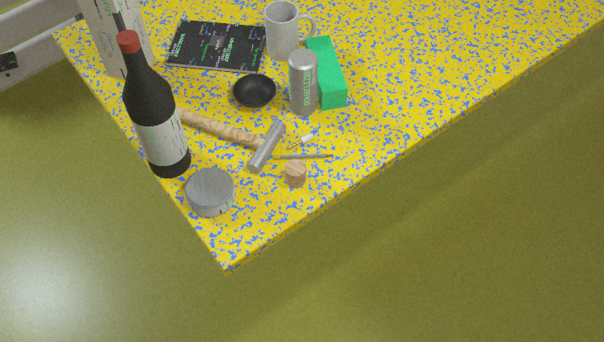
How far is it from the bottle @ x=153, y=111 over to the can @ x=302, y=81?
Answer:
The distance of the bottle @ x=153, y=111 from the can @ x=302, y=81 is about 28 centimeters.
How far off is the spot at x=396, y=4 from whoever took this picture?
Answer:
In camera coordinates, the spot at x=396, y=4 has a depth of 126 centimeters.
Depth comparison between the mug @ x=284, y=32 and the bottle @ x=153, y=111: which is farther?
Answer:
Measured from the camera, the farther of the mug @ x=284, y=32 and the bottle @ x=153, y=111 is the mug.
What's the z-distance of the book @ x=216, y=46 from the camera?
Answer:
The camera is separated from the book @ x=216, y=46 by 117 centimeters.
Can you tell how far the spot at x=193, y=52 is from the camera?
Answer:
Measured from the camera, the spot at x=193, y=52 is 116 centimeters away.
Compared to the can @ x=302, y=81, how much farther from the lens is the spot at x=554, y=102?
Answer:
The additional distance from the camera to the spot at x=554, y=102, beyond the can @ x=302, y=81, is 108 centimeters.
